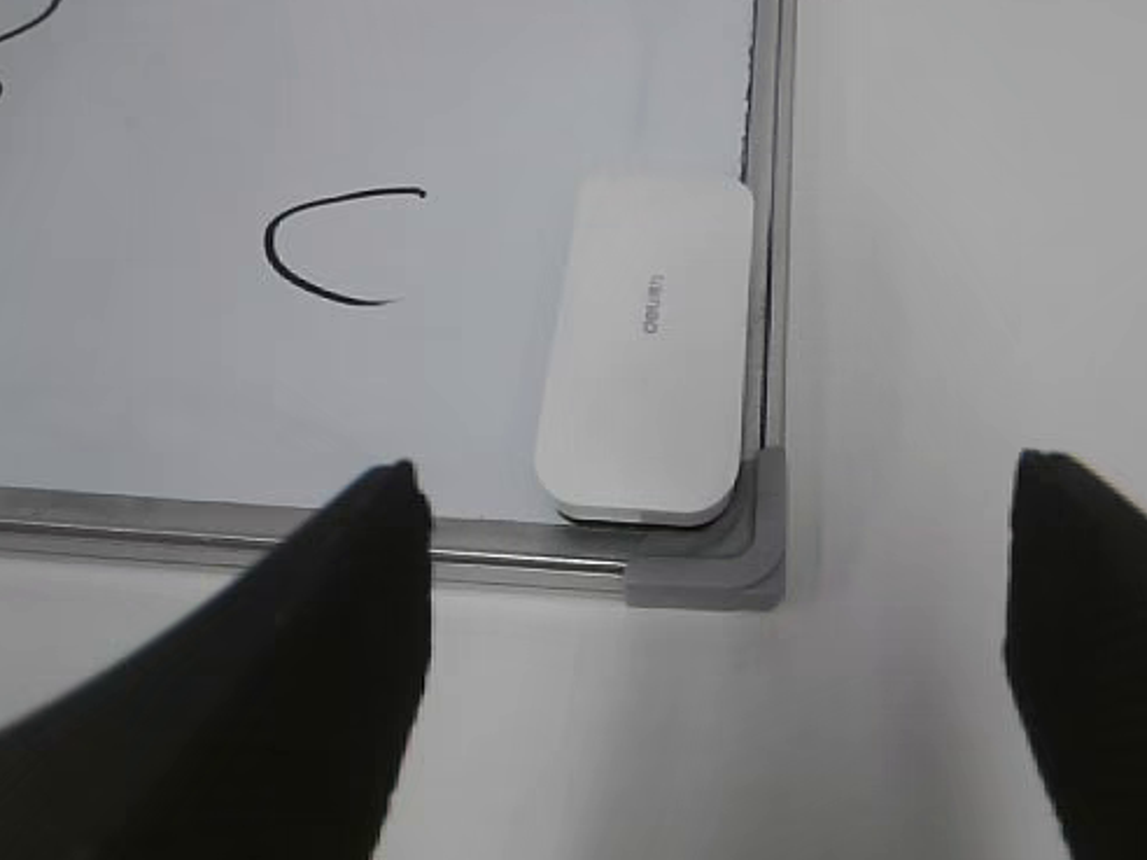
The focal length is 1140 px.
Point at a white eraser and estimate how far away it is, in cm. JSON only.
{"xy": [642, 409], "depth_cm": 35.9}
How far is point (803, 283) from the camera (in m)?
0.416
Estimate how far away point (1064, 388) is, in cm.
39.2
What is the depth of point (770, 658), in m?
0.334
